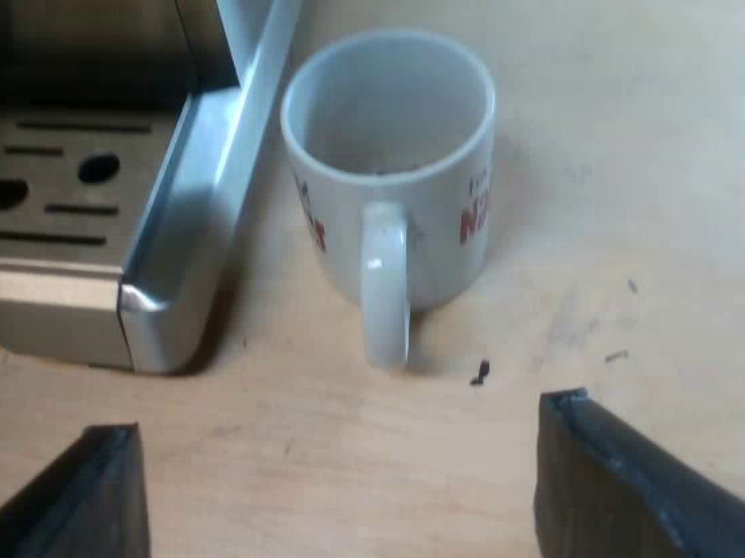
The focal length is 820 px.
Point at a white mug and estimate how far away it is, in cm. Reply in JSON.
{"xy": [389, 148], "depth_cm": 37.5}
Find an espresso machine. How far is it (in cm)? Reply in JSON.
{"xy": [46, 27], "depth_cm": 37.9}
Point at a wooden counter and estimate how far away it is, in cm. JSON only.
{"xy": [288, 457], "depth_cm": 34.1}
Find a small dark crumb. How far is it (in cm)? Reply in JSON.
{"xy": [482, 373], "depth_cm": 35.1}
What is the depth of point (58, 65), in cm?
39.8
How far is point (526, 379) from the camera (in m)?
0.347
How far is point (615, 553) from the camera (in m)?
0.092
